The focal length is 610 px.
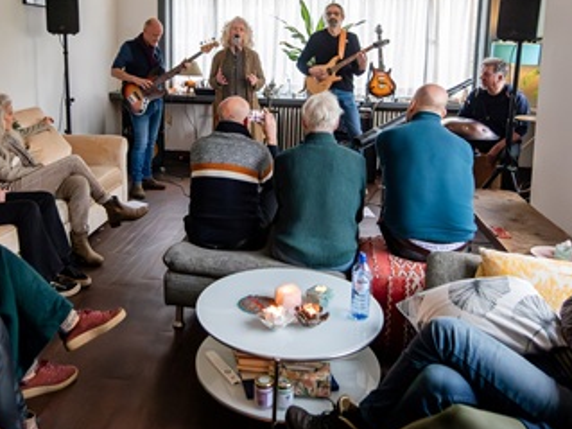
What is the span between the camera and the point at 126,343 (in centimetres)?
277

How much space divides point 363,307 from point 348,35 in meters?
3.84

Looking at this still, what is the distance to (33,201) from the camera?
316cm

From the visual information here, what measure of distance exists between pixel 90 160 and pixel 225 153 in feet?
7.14

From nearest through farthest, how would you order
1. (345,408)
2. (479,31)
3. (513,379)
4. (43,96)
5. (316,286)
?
(513,379) < (345,408) < (316,286) < (43,96) < (479,31)

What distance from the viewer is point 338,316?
2227mm

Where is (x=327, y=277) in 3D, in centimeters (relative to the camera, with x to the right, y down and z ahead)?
(16, 24, 250)

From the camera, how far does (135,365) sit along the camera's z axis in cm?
260

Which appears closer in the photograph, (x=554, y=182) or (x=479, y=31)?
(x=554, y=182)

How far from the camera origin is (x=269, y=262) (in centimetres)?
270

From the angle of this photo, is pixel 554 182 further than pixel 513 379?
Yes

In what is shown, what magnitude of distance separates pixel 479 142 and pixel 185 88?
10.5 ft

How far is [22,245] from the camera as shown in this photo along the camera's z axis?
3026 millimetres

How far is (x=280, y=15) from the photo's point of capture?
665 cm

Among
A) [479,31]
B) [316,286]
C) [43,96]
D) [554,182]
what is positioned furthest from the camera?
[479,31]

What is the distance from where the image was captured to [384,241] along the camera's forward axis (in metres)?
2.92

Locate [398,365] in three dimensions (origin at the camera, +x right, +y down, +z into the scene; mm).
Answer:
(310, 417, 1801)

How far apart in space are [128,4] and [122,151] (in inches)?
114

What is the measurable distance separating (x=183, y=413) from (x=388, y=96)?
465 centimetres

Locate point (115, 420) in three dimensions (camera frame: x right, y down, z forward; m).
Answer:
(-0.62, 0.74, 2.23)

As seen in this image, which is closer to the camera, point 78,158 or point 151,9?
point 78,158

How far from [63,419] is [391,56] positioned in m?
5.46

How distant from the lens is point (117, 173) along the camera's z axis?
4.44m
